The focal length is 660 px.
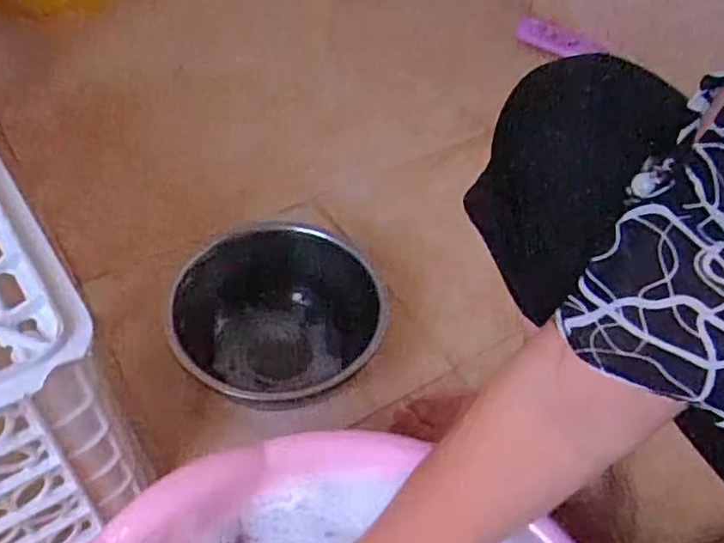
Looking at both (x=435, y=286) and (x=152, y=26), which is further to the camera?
(x=152, y=26)

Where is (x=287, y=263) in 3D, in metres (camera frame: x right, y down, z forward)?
(-0.081, -0.009, 0.730)

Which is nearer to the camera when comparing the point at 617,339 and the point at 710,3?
the point at 617,339

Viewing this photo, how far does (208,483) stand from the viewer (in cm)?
45.6

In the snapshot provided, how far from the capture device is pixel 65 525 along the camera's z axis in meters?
0.523

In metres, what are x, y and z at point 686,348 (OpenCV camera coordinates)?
(0.138, 0.033, 0.274)

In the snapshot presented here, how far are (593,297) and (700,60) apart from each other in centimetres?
94.4

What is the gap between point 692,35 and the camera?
1.042m

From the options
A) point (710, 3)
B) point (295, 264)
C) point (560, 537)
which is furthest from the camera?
point (710, 3)

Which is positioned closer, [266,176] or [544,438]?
[544,438]

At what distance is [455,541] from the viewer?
384 mm

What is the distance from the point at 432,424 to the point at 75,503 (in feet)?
1.017

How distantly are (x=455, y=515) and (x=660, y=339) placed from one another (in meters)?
0.165

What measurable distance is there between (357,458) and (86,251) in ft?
1.475

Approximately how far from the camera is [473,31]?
1363mm

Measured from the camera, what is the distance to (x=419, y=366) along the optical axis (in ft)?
2.377

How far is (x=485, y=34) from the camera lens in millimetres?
1375

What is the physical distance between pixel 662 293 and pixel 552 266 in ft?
0.547

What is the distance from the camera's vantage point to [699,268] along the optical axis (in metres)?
0.257

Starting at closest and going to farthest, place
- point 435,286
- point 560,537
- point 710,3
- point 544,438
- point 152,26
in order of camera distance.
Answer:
1. point 544,438
2. point 560,537
3. point 435,286
4. point 710,3
5. point 152,26

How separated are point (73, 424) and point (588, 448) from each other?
325mm

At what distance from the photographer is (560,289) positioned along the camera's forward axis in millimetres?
438

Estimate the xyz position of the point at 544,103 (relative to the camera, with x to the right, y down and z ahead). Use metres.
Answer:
(0.114, -0.105, 0.409)
